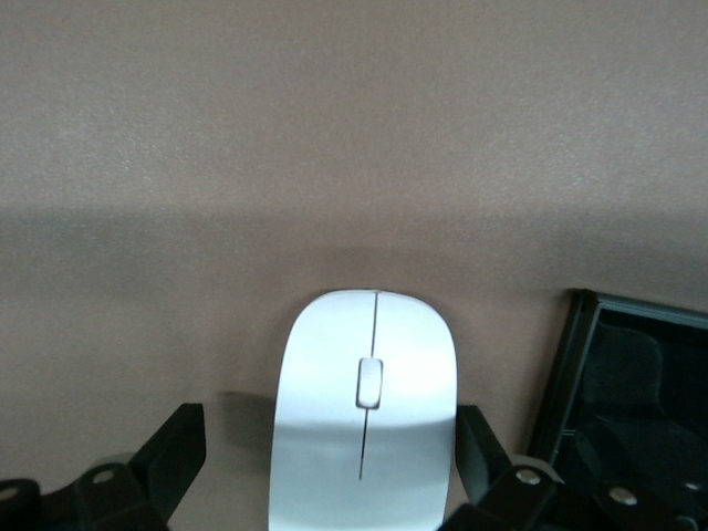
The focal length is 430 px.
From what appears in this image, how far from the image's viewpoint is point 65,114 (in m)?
0.14

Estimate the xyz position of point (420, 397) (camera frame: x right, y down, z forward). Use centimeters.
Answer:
(1.9, 3.8, 12.8)

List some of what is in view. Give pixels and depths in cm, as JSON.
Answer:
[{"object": "white mouse", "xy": [365, 409], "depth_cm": 12.8}]

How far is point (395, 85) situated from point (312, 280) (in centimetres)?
6.9

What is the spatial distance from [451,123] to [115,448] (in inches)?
6.50

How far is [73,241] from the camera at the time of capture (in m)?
0.15

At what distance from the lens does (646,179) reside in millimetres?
139

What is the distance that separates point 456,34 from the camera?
13.4cm

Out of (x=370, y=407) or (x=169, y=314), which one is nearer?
(x=370, y=407)

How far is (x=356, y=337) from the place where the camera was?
13.0 centimetres

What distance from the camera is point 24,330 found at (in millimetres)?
150

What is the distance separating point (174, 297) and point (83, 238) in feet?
0.12

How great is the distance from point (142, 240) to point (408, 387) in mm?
101

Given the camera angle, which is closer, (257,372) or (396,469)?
(396,469)

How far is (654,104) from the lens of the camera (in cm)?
13.5

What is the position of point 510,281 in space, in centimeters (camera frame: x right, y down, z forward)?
(5.2, 0.4, 14.5)

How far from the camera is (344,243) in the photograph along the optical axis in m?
0.14
